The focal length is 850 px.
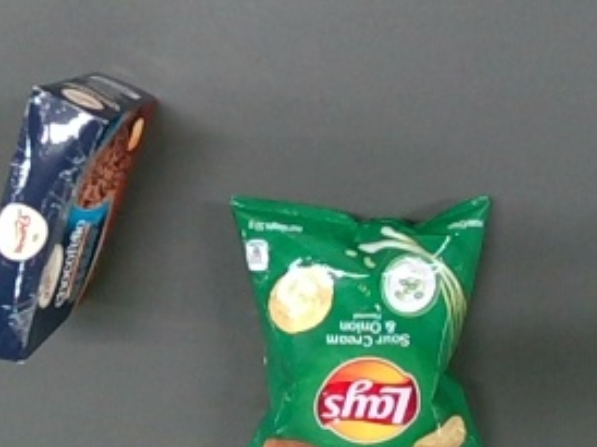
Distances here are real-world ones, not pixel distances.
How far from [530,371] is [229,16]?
12.30 inches

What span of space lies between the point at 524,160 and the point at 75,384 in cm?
34.1

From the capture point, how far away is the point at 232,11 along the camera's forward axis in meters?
0.532

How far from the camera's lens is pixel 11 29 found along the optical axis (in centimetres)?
53.6

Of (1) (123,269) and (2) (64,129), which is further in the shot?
(1) (123,269)

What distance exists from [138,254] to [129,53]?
13.3 cm

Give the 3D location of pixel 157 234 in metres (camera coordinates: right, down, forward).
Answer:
(-0.094, 0.007, 0.570)

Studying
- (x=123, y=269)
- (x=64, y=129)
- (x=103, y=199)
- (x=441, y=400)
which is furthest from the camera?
(x=123, y=269)

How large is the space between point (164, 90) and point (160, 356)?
182mm

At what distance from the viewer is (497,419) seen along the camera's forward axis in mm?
588

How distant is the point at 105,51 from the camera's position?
0.538 metres

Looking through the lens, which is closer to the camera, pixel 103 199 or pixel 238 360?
pixel 103 199

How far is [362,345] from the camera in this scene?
514 mm

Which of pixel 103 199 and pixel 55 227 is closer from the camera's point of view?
pixel 55 227

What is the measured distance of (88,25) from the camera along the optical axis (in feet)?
1.757

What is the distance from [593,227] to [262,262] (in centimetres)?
22.0

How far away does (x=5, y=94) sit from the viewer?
0.544 meters

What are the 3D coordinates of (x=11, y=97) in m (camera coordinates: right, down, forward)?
(-0.183, -0.081, 0.545)

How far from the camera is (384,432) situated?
1.730ft

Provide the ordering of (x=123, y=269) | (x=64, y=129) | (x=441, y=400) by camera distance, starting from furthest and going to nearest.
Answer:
(x=123, y=269), (x=441, y=400), (x=64, y=129)

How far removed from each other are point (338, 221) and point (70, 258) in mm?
162

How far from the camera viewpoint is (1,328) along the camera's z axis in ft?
1.528

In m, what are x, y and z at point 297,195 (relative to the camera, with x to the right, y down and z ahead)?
(0.000, -0.019, 0.557)
